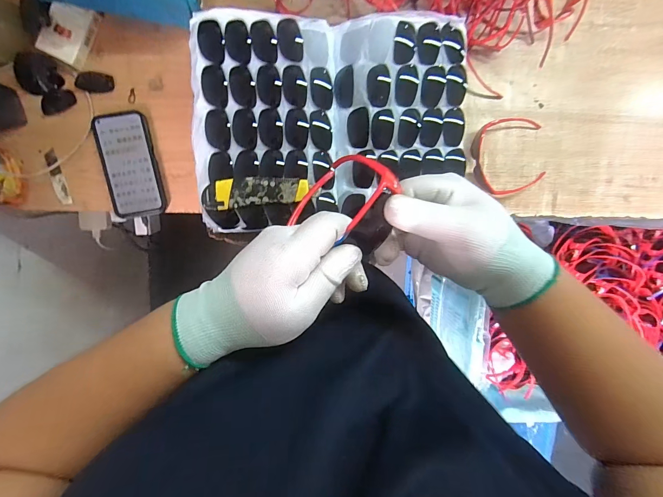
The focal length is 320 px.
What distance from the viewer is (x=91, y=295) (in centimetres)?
85.9

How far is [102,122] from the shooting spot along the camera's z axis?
0.511m

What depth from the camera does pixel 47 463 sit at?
216 mm

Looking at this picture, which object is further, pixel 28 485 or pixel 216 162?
pixel 216 162

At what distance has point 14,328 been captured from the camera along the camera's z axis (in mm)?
644

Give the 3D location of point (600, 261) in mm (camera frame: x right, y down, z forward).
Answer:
(595, 29, 710)

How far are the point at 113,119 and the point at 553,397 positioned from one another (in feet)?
2.265

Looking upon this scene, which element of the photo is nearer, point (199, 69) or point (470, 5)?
point (199, 69)

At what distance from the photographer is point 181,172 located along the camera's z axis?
1.795 ft

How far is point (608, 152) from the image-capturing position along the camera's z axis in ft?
2.064

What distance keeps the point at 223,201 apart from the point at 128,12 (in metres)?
0.303

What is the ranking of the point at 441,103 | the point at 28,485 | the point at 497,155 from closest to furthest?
the point at 28,485 < the point at 441,103 < the point at 497,155

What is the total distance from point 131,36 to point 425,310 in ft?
3.306

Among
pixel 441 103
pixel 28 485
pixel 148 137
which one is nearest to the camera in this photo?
pixel 28 485

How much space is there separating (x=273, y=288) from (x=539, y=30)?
0.665m

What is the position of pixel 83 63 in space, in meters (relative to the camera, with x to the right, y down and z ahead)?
(-0.387, -0.289, 0.500)

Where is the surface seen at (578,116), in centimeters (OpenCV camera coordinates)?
(45.7, -24.4, 59.4)

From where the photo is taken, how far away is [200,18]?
42.7 centimetres

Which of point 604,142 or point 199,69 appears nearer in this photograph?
point 199,69

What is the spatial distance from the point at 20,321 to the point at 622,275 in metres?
1.325

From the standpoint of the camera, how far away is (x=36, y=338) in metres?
0.702

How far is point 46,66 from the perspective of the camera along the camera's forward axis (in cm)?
51.1

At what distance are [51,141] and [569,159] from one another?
907 millimetres
